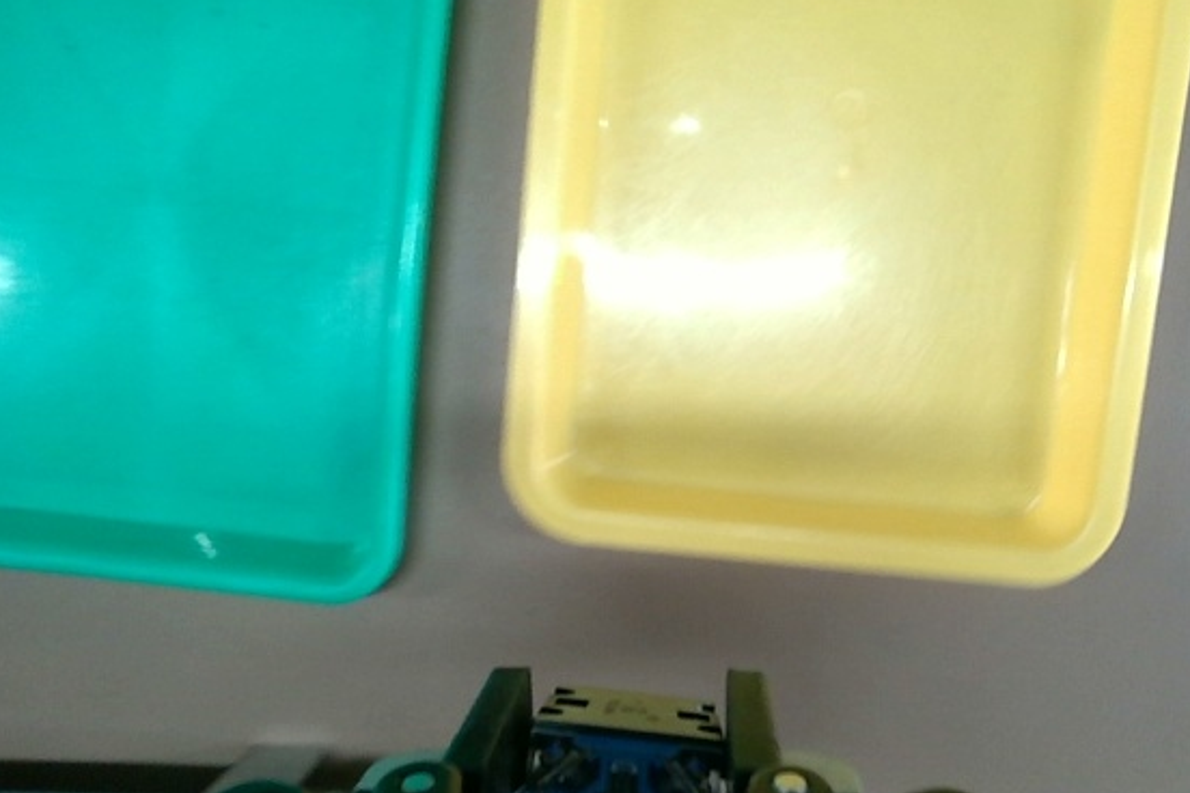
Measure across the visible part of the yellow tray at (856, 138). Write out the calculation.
True size ≈ 26.4 cm
Opposite edges: (526, 189), (1162, 245)
Apparent size = √((1162 − 526)² + (245 − 189)²) = 638 px
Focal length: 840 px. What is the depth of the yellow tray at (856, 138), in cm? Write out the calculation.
Distance = focal length × true size / apparent size = 840 × 26.4 / 638 = 34.8 cm
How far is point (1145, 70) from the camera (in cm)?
34.1
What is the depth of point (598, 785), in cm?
13.8
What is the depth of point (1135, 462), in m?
0.38
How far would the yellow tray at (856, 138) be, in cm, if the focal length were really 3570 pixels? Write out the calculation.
Distance = focal length × true size / apparent size = 3570 × 26.4 / 638 = 147.7 cm
